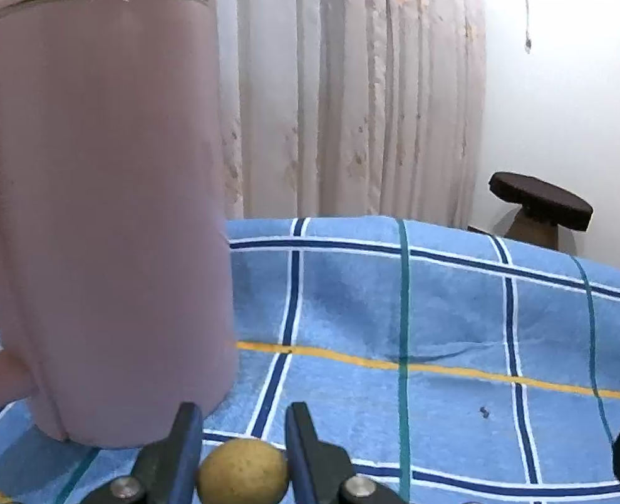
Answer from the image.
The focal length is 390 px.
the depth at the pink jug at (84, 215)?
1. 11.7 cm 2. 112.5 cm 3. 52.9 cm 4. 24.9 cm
1. 11.7 cm

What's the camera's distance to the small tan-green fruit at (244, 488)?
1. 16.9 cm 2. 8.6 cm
2. 8.6 cm

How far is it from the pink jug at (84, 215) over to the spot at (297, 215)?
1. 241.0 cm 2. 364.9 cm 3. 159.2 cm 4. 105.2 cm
4. 105.2 cm

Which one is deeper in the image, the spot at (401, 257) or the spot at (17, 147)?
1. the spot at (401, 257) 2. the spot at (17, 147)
1. the spot at (401, 257)

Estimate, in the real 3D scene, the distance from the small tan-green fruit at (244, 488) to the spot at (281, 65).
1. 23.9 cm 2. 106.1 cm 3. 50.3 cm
2. 106.1 cm

